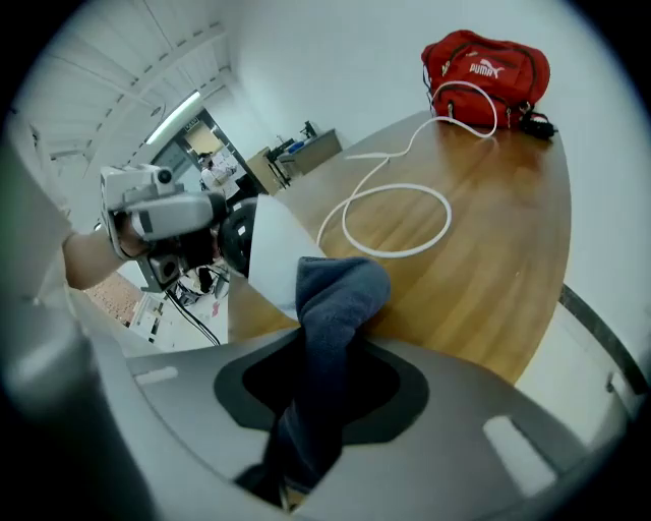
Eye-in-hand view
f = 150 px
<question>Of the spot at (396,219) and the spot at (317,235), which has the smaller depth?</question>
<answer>The spot at (396,219)</answer>
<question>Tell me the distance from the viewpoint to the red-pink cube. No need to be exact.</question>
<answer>No red-pink cube visible</answer>
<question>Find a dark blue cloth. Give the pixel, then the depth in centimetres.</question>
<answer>(337,295), 10 centimeters</answer>
